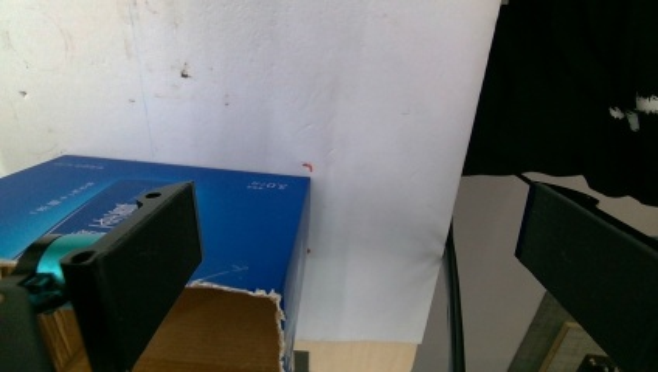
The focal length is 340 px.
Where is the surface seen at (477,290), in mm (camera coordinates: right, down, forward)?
(473, 335, 1074)

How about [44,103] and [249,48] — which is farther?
[44,103]

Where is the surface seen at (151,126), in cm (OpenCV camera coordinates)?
(-16.6, -5.6, 31.3)

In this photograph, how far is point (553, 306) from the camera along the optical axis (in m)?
1.17

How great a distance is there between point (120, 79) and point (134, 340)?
0.985 feet

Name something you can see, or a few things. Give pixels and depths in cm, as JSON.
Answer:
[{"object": "box", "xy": [242, 227], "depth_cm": 23.6}]

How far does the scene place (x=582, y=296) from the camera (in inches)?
3.04

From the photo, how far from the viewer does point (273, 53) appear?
0.28 metres

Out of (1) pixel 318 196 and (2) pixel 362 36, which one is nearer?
(2) pixel 362 36

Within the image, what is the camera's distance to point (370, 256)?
36.1cm

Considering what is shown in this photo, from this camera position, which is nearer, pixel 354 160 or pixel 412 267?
pixel 354 160

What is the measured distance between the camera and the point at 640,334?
65 mm

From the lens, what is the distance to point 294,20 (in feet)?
0.90

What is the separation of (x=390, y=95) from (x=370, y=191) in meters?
0.09

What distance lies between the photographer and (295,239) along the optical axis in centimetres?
22.9

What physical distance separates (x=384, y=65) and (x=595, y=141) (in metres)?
0.25

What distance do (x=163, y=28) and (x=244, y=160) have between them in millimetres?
129

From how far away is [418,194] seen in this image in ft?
1.08
